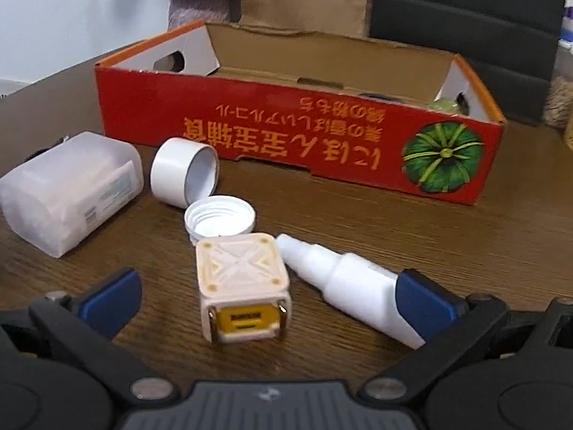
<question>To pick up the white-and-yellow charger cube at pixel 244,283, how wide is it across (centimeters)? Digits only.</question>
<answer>3.9</answer>
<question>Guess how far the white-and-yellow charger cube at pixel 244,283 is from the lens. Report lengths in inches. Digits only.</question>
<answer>6.6</answer>
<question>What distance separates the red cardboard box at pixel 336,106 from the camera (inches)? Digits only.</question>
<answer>10.6</answer>
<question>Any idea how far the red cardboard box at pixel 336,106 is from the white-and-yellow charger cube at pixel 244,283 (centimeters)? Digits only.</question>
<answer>15.0</answer>
